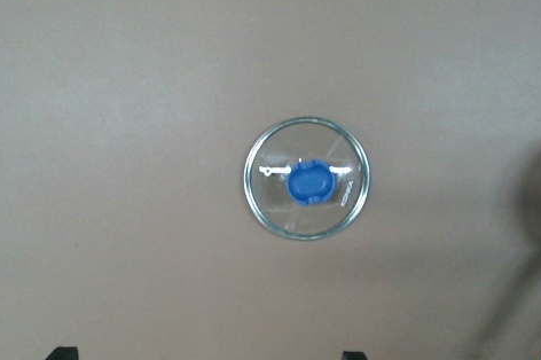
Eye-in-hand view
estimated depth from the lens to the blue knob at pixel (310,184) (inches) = 22
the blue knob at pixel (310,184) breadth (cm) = 6
